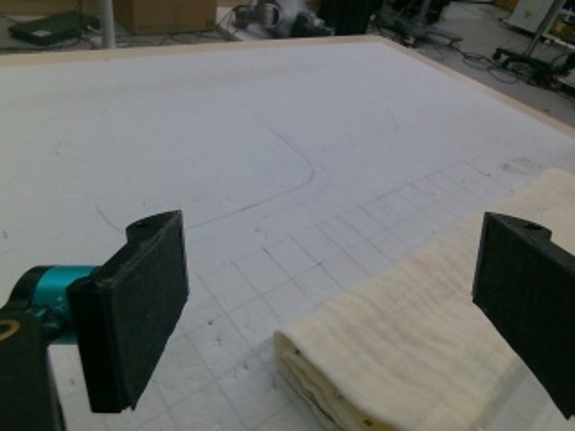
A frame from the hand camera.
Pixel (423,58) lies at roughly 55.9 centimeters from the camera.
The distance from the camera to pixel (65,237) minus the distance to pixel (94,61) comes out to -15.5 centimeters.
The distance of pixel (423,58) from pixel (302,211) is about 43.0 centimeters.
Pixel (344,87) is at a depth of 41.3 centimeters.
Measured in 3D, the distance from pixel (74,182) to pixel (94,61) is 17.8 centimeters.
